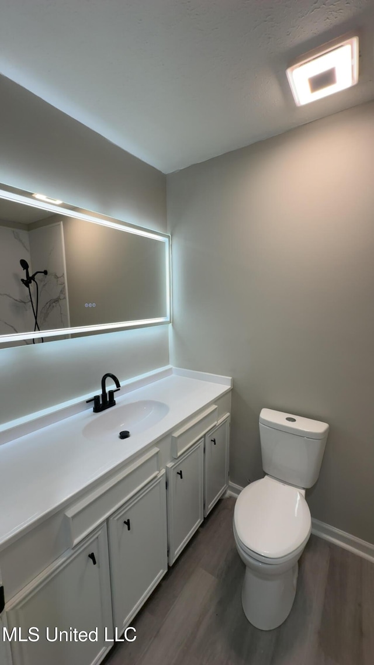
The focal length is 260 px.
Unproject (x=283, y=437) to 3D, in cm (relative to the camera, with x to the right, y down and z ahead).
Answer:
(56, 62, 153)

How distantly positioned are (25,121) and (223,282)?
1.33 m

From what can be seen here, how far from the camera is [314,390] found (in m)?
1.57

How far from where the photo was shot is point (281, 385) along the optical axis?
1.69 metres

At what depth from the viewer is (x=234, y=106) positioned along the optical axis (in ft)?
4.33

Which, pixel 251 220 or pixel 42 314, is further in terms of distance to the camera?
pixel 251 220

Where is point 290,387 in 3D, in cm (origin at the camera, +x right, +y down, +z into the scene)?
(65, 34, 165)

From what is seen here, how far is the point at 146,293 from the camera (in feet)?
6.27

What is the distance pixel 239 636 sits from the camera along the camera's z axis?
1184mm

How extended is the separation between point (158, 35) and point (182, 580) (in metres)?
2.47

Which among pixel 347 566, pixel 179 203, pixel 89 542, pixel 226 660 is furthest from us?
pixel 179 203

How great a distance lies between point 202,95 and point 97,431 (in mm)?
1756

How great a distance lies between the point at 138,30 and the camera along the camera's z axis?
0.94 metres

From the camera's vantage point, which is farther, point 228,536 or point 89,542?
point 228,536

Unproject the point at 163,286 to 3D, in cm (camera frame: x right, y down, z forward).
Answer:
(-18, -36, 204)

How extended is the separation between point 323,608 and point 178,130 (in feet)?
8.59

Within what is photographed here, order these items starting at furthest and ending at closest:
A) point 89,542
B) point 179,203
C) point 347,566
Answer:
point 179,203 > point 347,566 > point 89,542

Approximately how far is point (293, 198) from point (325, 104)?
43cm

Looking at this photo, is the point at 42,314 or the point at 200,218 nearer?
the point at 42,314

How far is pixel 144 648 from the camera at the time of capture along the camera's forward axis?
113 cm

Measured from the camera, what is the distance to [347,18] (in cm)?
91

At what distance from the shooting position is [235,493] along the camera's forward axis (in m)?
1.98

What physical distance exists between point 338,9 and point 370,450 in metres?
1.90
